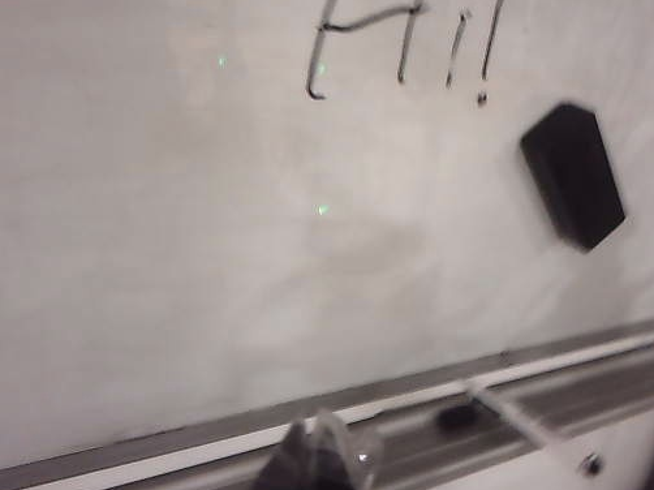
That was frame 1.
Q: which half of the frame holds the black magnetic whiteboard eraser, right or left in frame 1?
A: right
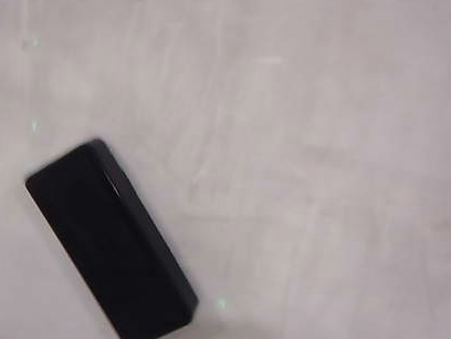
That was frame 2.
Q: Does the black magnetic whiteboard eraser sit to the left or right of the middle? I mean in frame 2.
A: left
